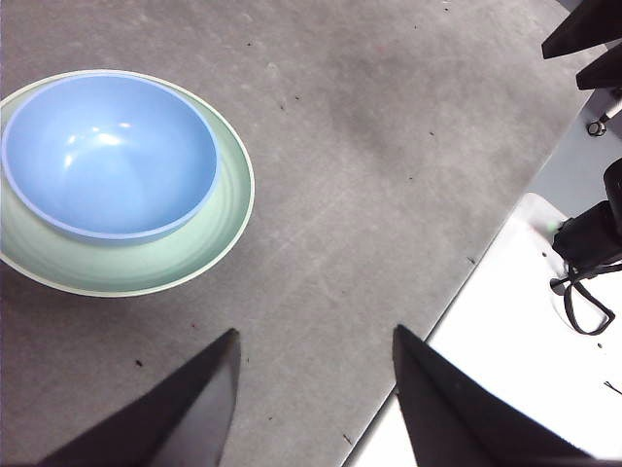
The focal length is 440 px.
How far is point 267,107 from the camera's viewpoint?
0.444m

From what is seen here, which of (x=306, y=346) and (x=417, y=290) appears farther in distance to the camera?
(x=417, y=290)

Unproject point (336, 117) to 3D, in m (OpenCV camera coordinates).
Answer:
(0.020, -0.125, 0.474)

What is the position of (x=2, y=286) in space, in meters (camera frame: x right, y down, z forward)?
(-0.210, 0.035, 0.295)

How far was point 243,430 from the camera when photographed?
30.6 centimetres

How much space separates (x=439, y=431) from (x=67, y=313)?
0.948 feet

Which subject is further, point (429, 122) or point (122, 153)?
point (429, 122)

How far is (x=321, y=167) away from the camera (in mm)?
435

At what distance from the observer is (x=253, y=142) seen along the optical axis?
41.9 centimetres

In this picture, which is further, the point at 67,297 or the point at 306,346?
the point at 306,346

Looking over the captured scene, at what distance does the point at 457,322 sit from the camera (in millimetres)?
408

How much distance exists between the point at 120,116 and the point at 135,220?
0.079m

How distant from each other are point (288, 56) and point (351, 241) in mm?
227

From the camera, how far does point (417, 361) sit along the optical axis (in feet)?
0.322

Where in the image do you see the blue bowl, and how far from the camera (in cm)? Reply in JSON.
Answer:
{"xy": [108, 157], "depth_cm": 33.3}

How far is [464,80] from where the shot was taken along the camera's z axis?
0.591m

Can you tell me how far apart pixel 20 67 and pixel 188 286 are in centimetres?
23.7

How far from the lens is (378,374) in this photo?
0.360m
